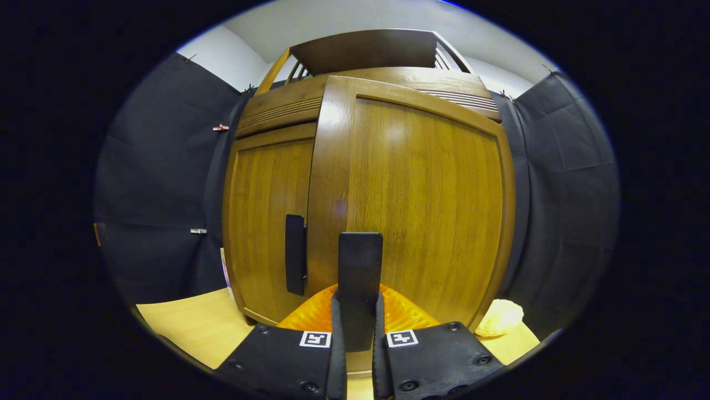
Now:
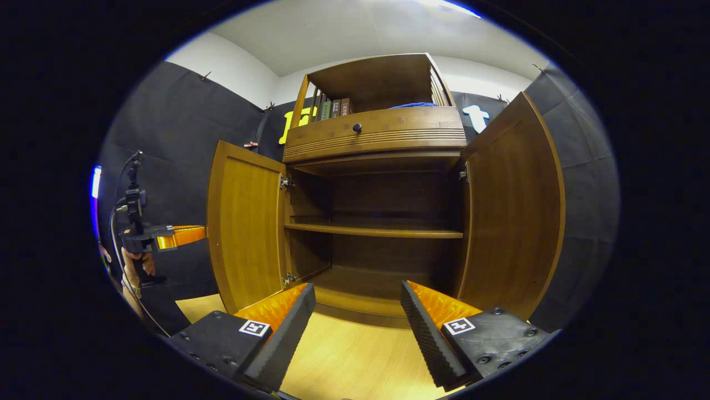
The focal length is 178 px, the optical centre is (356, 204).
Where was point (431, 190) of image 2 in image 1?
hidden
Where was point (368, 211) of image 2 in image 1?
hidden
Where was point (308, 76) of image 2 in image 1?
[291, 49]
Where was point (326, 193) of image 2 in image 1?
hidden
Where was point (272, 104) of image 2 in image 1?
[250, 86]
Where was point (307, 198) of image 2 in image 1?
hidden
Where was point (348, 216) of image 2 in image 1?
hidden
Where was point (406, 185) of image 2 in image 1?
hidden
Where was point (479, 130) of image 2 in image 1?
hidden
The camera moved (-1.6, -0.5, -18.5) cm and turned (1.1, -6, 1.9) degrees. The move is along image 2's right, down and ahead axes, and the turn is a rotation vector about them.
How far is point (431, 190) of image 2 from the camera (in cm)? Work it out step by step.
Match in image 1: hidden, so can't triangulate
Depth by eye ≈ 71.3 cm
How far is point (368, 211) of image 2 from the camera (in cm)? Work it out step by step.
Match in image 1: hidden, so can't triangulate
Depth by eye ≈ 78.7 cm
